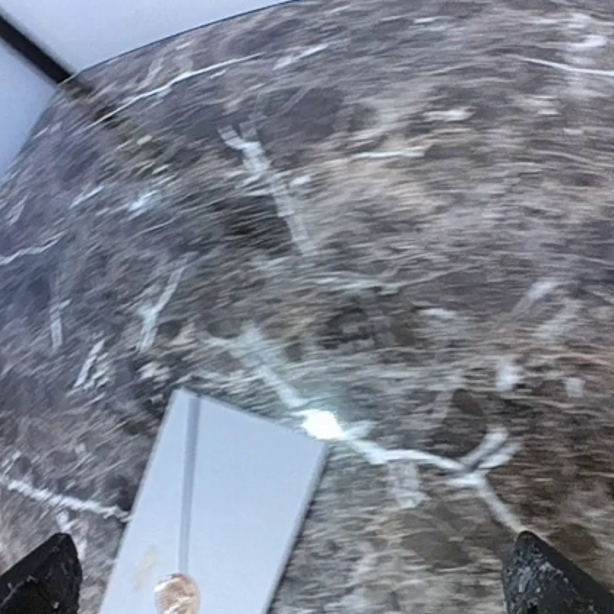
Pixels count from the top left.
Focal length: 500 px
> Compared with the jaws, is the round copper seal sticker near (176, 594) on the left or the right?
left
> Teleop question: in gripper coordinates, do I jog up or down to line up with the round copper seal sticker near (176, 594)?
down
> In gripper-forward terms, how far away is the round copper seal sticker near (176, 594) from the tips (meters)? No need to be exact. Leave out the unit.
0.09
